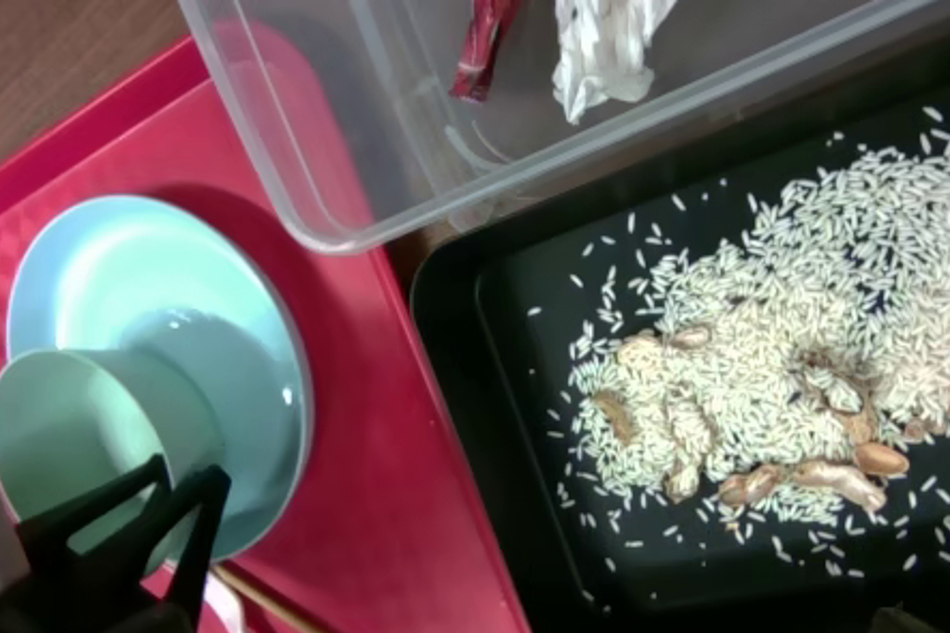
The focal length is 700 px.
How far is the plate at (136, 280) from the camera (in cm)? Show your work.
Real size ≈ 17.7 cm
Edges: (44, 227), (300, 475)
Apparent size = √((300 - 44)² + (475 - 227)²) = 356 px
Depth = focal length · real size / apparent size = 700 · 17.7 / 356 = 34.8 cm
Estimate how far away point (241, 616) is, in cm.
37.0
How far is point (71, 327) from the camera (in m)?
0.367
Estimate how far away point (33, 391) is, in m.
0.325
